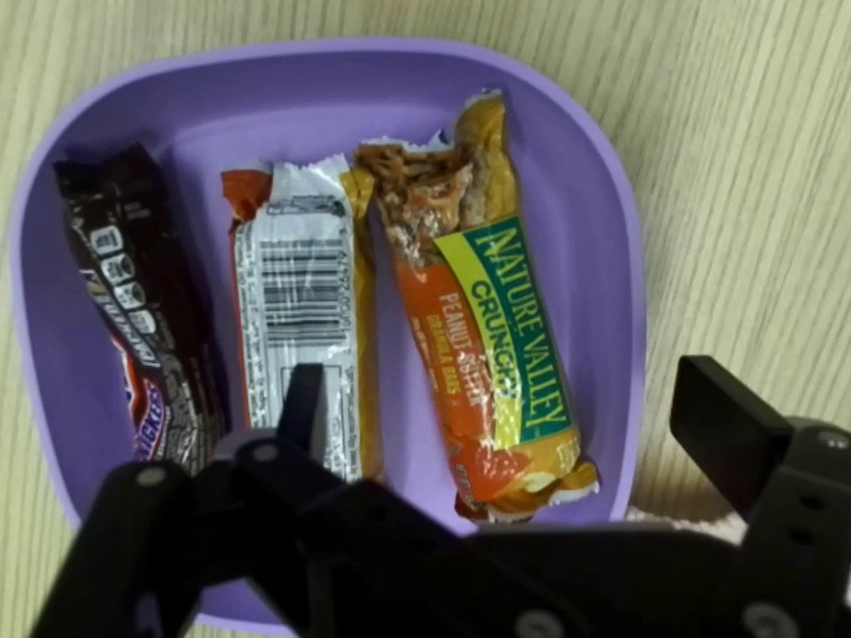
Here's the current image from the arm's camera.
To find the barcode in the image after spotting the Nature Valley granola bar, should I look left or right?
left
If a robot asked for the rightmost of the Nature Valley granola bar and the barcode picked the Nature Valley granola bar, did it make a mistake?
no
